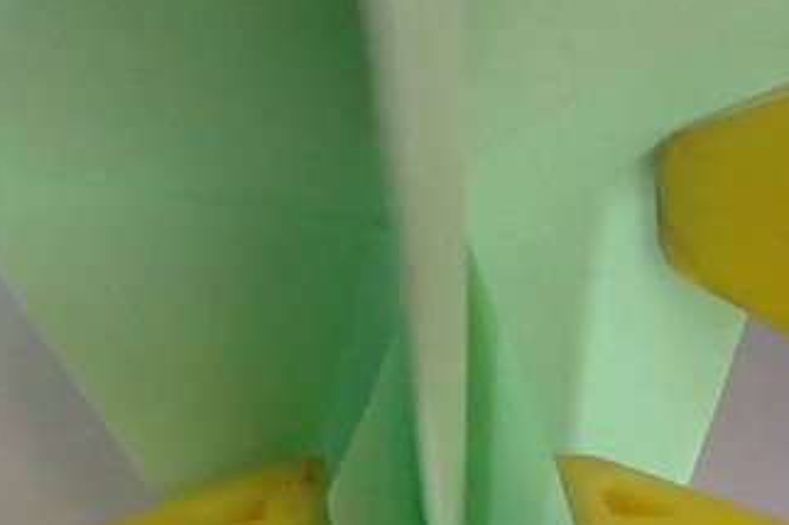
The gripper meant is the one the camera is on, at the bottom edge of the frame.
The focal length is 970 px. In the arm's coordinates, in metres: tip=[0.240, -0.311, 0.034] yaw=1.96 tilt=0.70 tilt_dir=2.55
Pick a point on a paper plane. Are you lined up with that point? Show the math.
Paper plane: at (199, 50)
Where the gripper would land if lowered straight down: (422, 496)
Gap right in the picture ~ -0.017 m
Gap up in the picture ~ 0.045 m
Picture right, in the arm's axes = (cos(yaw), sin(yaw)) = (cos(1.96), sin(1.96)) = (-0.379, 0.925)
Picture up, in the arm's axes = (-sin(yaw), cos(yaw)) = (-0.925, -0.379)
Move = gap right * picture right + gap up * picture up = -0.017 * (-0.379, 0.925) + 0.045 * (-0.925, -0.379) = (-0.035, -0.033) m
Target = tip + move = (0.240, -0.311) + (-0.035, -0.033) = (0.205, -0.344) m
Length of the move = sqrt((-0.035)**2 + (-0.033)**2) = 0.048 m
Lined up (within 0.02 m)? 0.048 >= 0.02, so no
